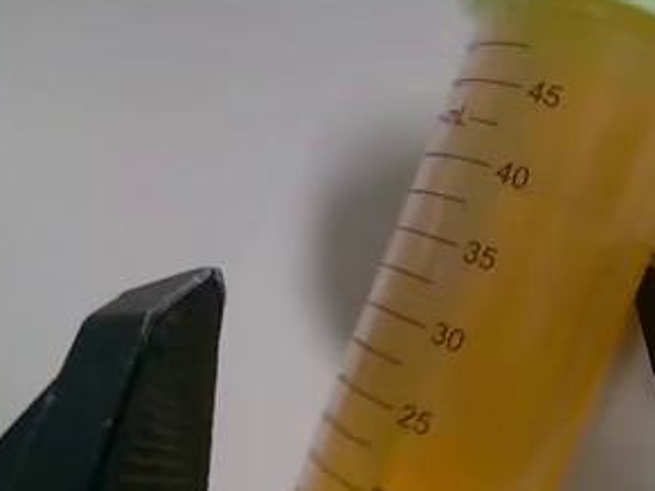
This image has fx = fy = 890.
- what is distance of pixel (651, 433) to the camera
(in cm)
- 10.2 cm.
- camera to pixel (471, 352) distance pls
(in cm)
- 9.4 cm.
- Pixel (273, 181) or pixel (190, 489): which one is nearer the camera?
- Pixel (190, 489).
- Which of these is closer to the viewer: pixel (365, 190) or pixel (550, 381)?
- Pixel (550, 381).
